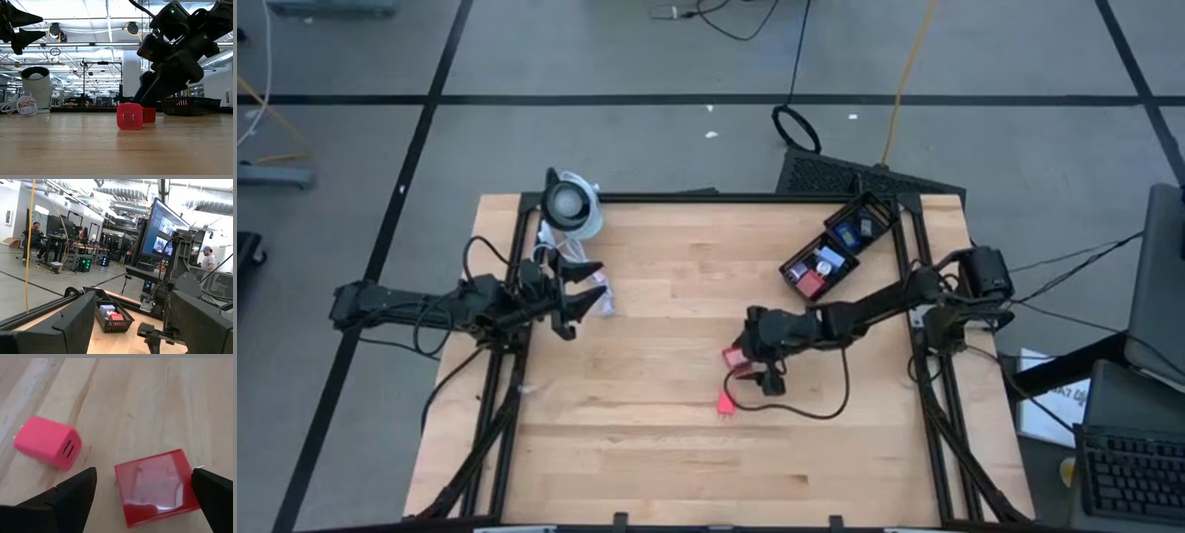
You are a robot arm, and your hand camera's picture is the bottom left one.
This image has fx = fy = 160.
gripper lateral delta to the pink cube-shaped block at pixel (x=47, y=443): 7.1 centimetres to the left
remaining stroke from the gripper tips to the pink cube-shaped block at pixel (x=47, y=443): 1.4 centimetres
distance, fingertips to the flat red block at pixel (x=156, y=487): 1.3 centimetres
